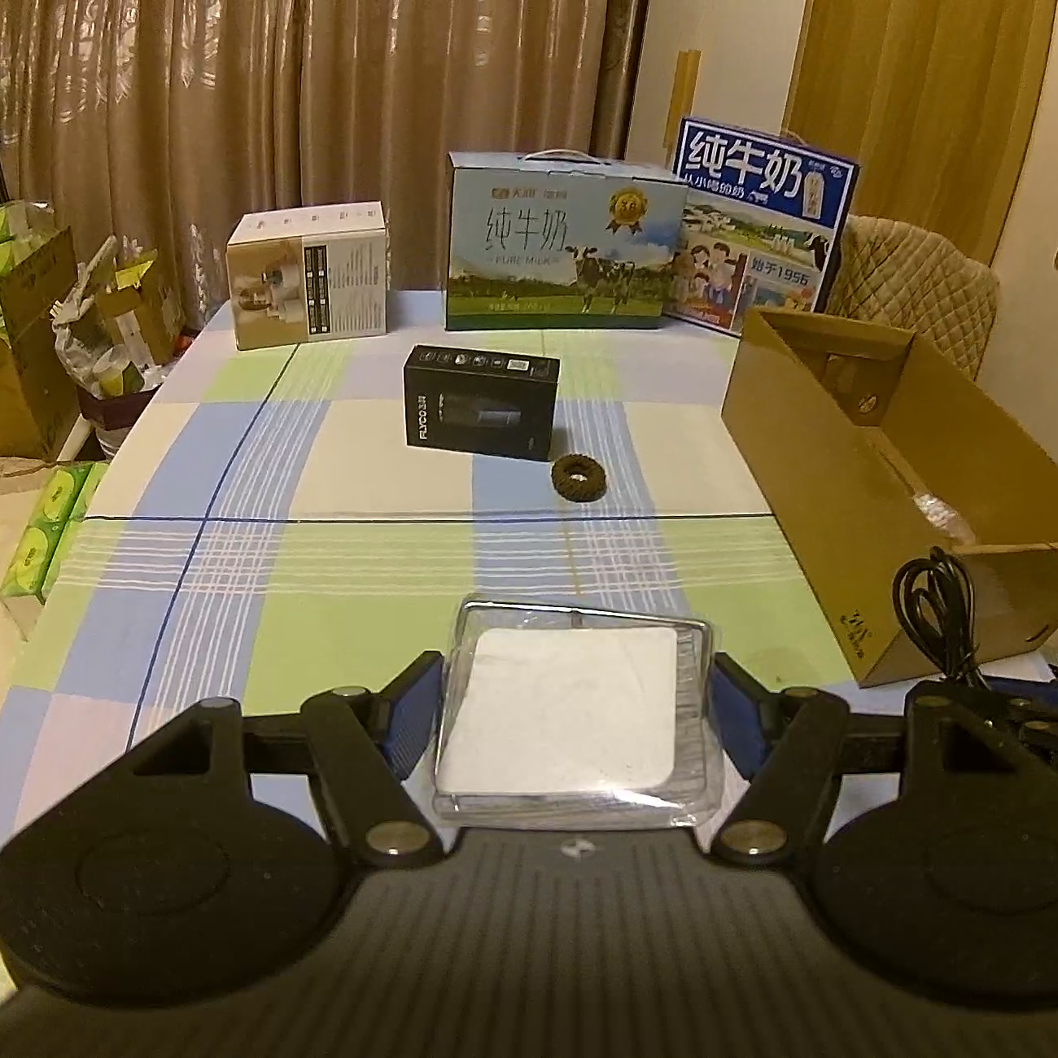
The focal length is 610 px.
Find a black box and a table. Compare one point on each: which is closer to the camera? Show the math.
Black box: at (478, 406), depth ~ 49.4 cm
Table: at (347, 570), depth ~ 40.9 cm
Compare the depths: 40.9 < 49.4
Closer: table
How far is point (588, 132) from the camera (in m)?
1.32
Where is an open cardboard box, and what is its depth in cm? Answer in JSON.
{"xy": [803, 455], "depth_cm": 45.6}
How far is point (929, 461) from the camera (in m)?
0.57
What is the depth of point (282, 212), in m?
0.62
